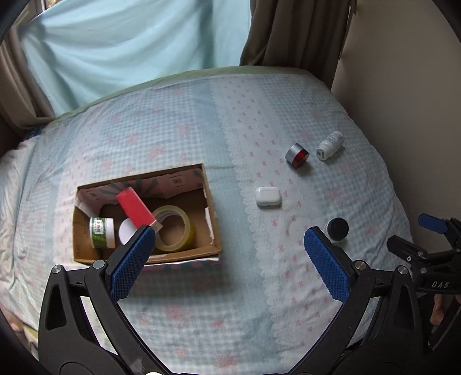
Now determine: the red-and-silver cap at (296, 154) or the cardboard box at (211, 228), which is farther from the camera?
The red-and-silver cap is farther.
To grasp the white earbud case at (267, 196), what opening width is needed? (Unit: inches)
2.3 inches
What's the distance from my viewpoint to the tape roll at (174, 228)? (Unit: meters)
Close to 0.371 meters.
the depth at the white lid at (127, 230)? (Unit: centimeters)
Approximately 32.0 centimeters.
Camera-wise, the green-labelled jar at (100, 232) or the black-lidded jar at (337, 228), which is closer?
It's the green-labelled jar.
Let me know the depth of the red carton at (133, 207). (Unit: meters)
Depth: 0.306 meters.
